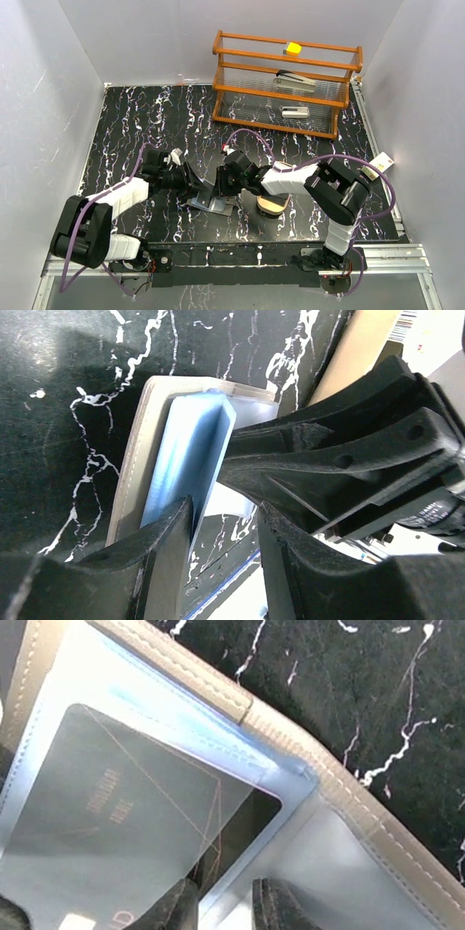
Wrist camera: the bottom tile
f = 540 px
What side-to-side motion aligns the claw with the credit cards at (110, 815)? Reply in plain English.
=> Probably 2.9 centimetres left.
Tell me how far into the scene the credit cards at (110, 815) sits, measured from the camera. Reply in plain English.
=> Close to 14.0 centimetres.
